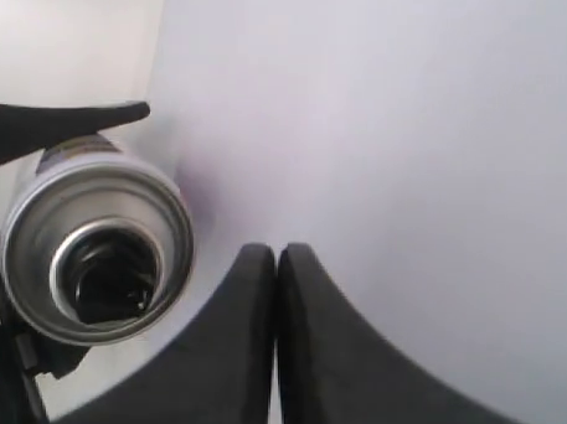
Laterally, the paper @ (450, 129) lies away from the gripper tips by 5.6 centimetres right.
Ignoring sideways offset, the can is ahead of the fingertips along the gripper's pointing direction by 9.0 centimetres.
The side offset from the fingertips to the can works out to 5.9 centimetres left.
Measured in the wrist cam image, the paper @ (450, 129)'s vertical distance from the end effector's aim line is 1.2 centimetres up.
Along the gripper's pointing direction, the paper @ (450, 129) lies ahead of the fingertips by 7.8 centimetres.
